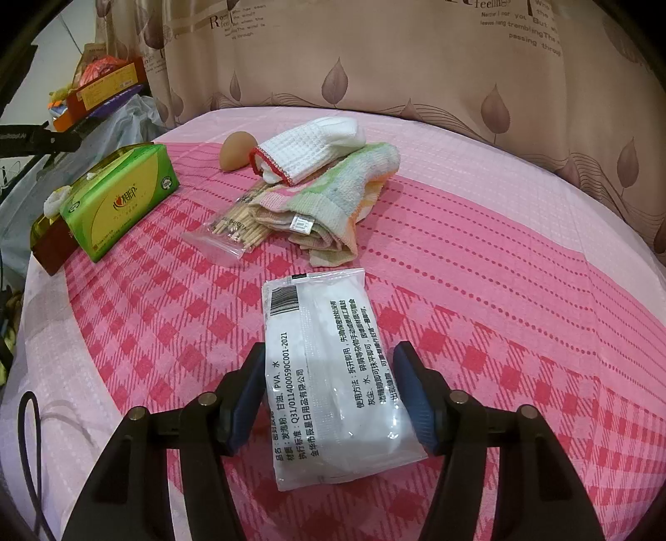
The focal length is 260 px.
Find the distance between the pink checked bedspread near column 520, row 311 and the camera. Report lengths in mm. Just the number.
131

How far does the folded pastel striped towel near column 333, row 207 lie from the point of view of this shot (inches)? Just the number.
5.3

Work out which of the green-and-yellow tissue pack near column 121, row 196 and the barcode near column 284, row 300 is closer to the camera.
barcode

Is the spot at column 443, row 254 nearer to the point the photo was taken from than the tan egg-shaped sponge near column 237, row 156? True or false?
true

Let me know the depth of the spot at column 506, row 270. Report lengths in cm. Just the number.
15.2

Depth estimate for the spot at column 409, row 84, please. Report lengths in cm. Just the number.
30.7

